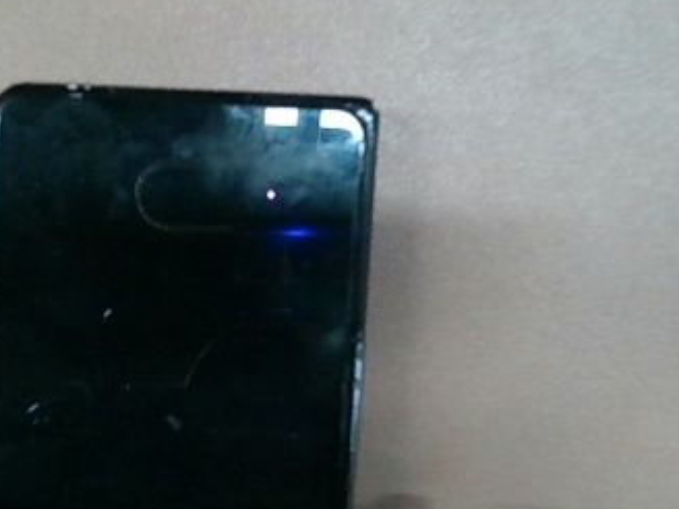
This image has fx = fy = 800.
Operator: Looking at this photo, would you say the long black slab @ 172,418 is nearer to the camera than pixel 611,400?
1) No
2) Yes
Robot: 2)
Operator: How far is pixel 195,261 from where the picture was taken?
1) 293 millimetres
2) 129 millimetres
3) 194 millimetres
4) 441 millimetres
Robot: 2)
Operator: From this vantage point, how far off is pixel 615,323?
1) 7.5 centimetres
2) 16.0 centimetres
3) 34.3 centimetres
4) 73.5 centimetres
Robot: 2)
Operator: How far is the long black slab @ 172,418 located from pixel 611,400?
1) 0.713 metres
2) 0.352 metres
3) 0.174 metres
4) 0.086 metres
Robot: 4)
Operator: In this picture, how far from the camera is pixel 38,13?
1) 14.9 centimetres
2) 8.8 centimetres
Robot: 1)
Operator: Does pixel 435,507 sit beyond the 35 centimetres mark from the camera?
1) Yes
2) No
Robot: 2)
